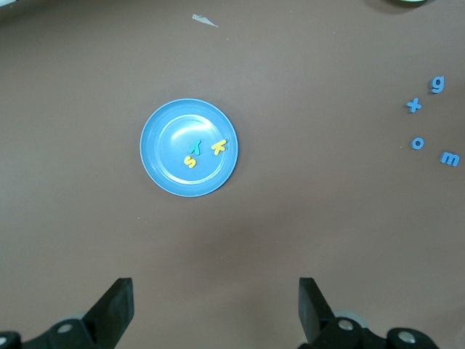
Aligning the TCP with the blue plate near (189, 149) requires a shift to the left.
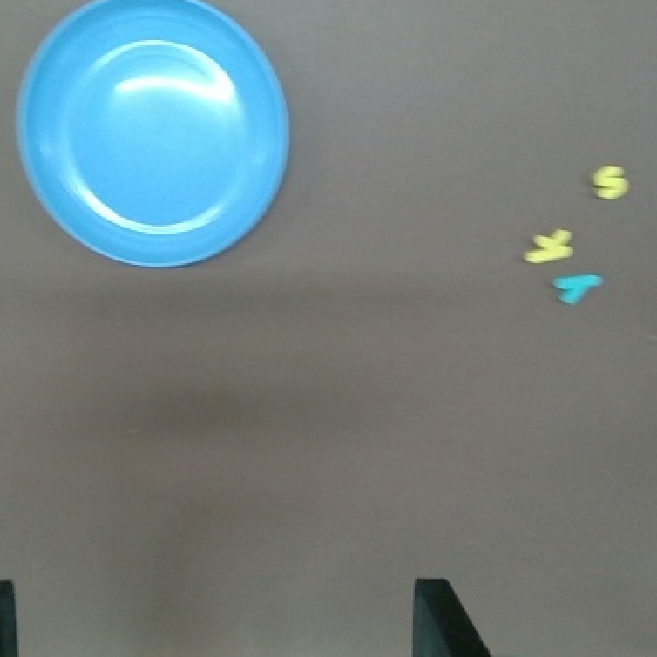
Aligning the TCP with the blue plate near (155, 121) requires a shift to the left.
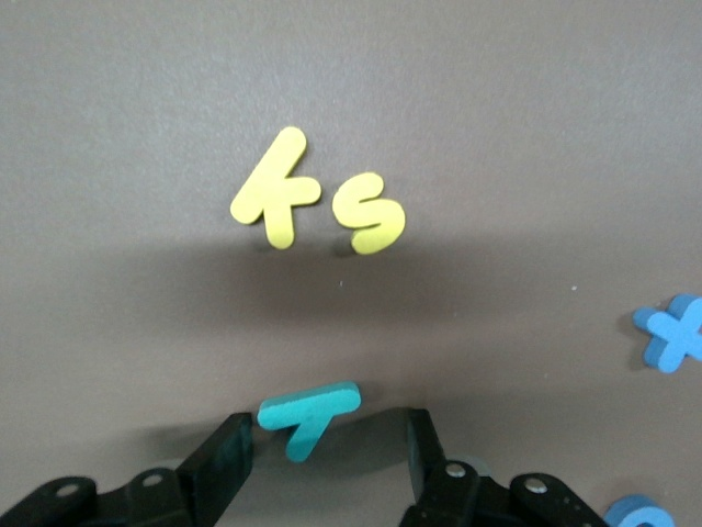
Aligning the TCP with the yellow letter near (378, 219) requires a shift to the right.
